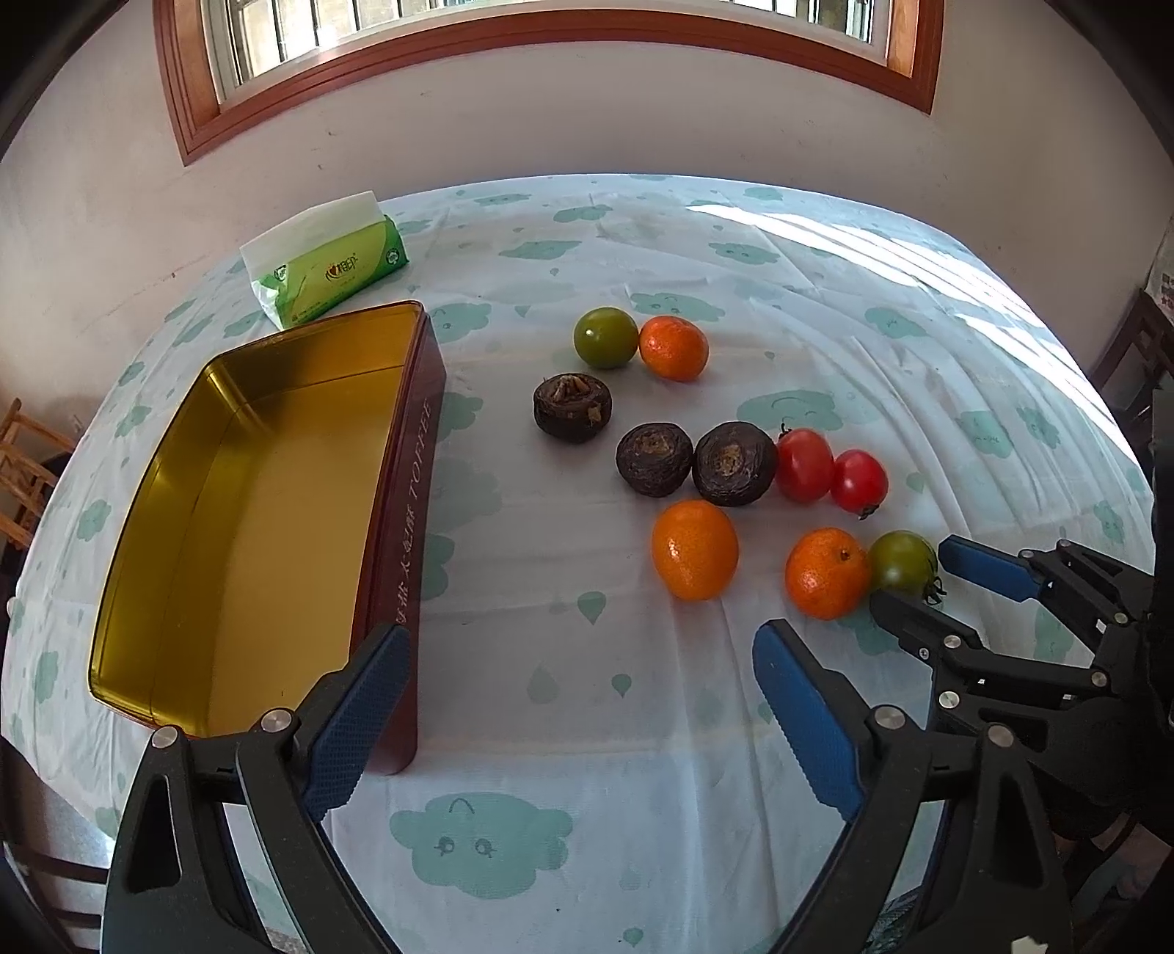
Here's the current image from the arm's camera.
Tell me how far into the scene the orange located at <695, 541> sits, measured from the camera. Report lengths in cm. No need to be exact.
16 cm
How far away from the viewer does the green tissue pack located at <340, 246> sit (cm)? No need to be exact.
30 cm
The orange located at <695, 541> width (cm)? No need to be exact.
3 cm
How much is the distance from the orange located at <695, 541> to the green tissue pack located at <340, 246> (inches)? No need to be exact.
14 in
